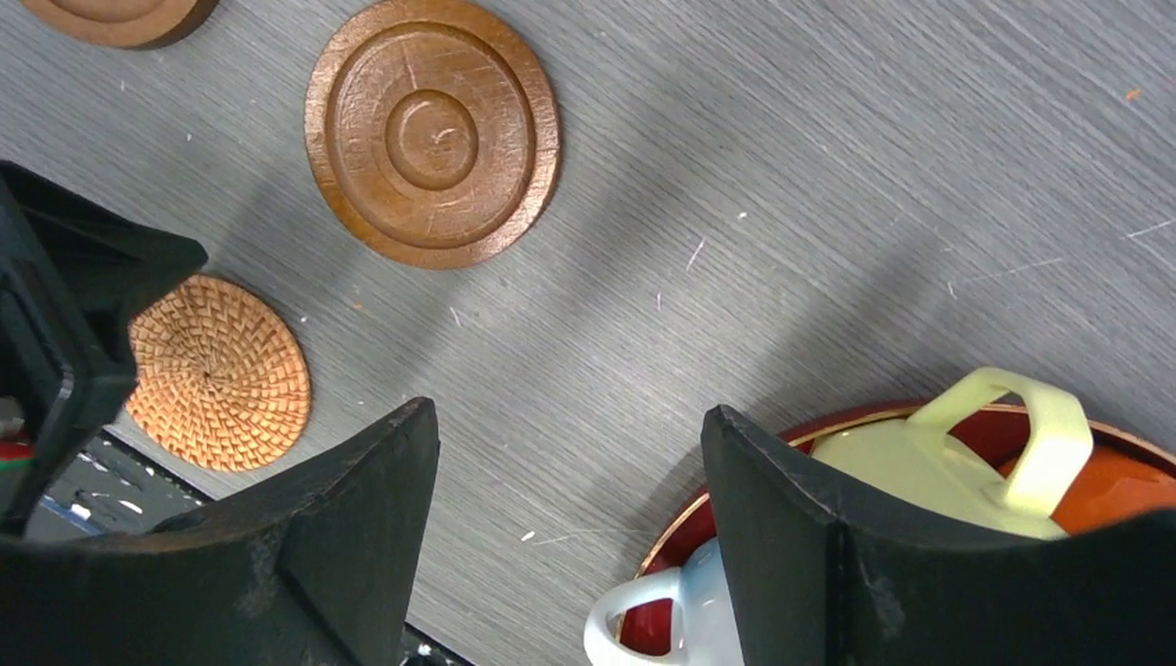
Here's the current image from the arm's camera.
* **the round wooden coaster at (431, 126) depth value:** 251 mm
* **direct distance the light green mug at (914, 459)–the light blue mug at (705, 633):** 108 mm
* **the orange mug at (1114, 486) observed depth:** 230 mm
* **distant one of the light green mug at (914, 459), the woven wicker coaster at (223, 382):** the woven wicker coaster
